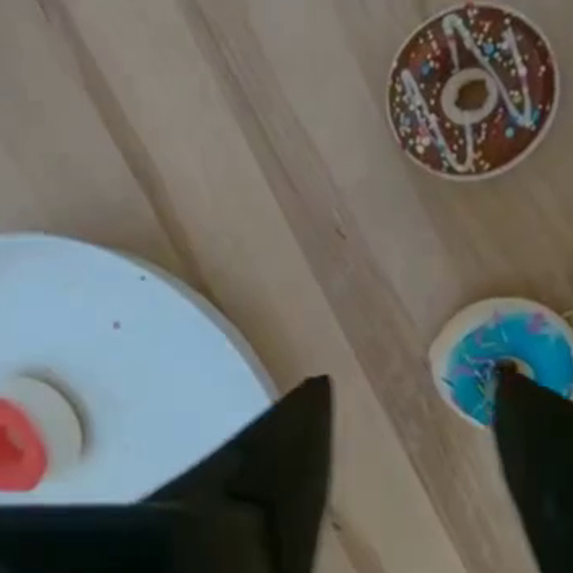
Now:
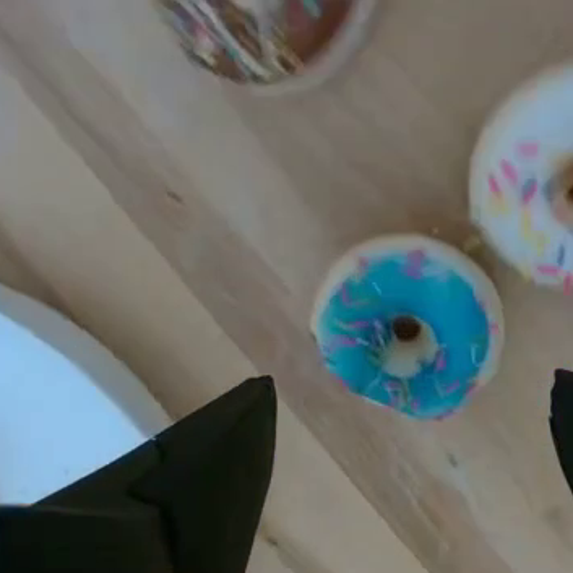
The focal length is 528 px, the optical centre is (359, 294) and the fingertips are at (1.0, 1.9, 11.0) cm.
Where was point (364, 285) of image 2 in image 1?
[495, 332]
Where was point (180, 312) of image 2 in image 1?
[316, 322]
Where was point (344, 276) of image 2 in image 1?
[480, 323]
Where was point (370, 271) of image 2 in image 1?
[502, 323]
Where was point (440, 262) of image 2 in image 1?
[553, 325]
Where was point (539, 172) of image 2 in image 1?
out of view
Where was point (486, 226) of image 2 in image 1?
out of view
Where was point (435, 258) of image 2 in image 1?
[550, 322]
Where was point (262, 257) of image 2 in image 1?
[400, 293]
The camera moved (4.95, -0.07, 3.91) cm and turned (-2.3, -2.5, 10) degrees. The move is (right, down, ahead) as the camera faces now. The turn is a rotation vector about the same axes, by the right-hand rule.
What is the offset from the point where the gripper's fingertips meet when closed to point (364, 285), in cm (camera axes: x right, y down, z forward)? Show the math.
Same point in image 1: (495, 332)
Lens distortion: small
Without the rotation = (495, 332) rotated by (2.3, 2.5, -10) degrees = (522, 285)
Disparity in x = 522 - 364 = 158 px
Pixels from centre = 522 - 359 = 163 px
Depth = (focal length · move right - pixels from centre · move ahead) / disparity = (528 · 4.95 - 163 · 3.91) / 158 = (2613.6 - 637.33) / 158 = 1976.27 / 158 = 12.5 cm
Right of the camera = (x - centre x) · depth / focal length = (364 - 359) · 12.5 / 528 = 0.1 cm
Down from the camera = (y - centre y) · depth / focal length = (285 - 294) · 12.5 / 528 = -0.2 cm
Offset = (right, down, depth) - fingertips = (0.1, -0.2, 12.5) - (1.0, 1.9, 11.0) = (-0.9, -2.1, 1.5) cm
Between the fingers? no
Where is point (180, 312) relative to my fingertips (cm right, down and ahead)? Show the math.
Same point in image 1: (316, 322)
Lens distortion: small
Without the rotation = (316, 322) rotated by (2.3, 2.5, -10) degrees = (343, 306)
Disparity in x = 343 - 180 = 163 px
Pixels from centre = 343 - 359 = -16 px
Depth = (focal length · move right - pixels from centre · move ahead) / disparity = (528 · 4.95 - (-16) · 3.91) / 163 = (2613.6 - (-62.56)) / 163 = 2676.16 / 163 = 16.4 cm
Right of the camera = (x - centre x) · depth / focal length = (180 - 359) · 16.4 / 528 = -5.6 cm
Down from the camera = (y - centre y) · depth / focal length = (312 - 294) · 16.4 / 528 = 0.6 cm
Offset = (right, down, depth) - fingertips = (-5.6, 0.6, 16.4) - (1.0, 1.9, 11.0) = (-6.6, -1.3, 5.4) cm
Between the fingers? no
